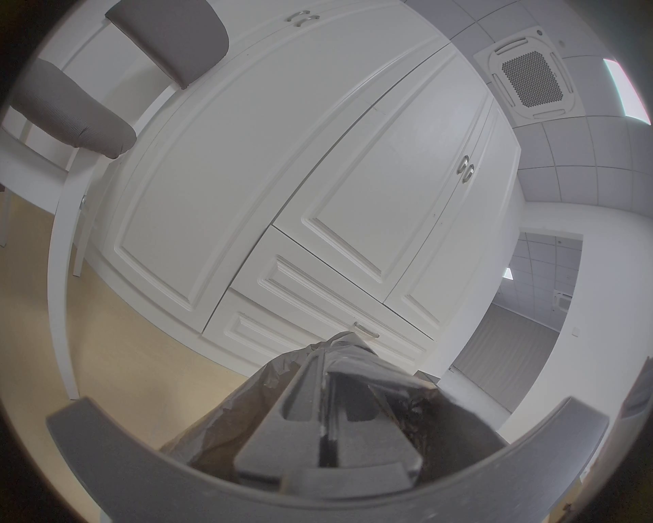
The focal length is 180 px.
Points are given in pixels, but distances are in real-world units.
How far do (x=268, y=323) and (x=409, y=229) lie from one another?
0.488 metres

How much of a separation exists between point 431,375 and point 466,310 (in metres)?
0.855

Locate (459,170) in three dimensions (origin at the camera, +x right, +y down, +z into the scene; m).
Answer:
(0.494, -0.341, 0.507)

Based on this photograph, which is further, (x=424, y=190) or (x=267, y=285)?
(x=424, y=190)

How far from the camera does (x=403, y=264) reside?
51.8 centimetres

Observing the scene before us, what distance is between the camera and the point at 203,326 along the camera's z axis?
0.404 m

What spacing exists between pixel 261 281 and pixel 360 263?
0.868ft

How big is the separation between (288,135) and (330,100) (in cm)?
15.9

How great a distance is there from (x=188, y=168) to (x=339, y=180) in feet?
1.223

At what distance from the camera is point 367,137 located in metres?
0.408

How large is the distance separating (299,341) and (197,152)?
1.848 ft

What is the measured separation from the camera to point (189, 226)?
1.149ft

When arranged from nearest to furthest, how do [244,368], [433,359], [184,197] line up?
1. [184,197]
2. [244,368]
3. [433,359]

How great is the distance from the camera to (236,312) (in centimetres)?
41.9

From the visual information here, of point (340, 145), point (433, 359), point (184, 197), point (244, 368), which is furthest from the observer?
point (433, 359)

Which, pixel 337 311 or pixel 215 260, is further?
pixel 337 311

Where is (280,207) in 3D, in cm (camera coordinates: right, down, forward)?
(-10.6, -13.0, 39.6)

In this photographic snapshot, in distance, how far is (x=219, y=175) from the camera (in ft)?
1.131

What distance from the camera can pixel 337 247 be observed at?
45.2cm

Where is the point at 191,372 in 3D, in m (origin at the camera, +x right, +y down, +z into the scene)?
(-0.362, 0.295, 0.352)

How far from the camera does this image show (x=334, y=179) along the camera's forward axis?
413 millimetres

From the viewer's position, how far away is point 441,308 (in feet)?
2.013

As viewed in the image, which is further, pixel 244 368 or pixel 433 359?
pixel 433 359
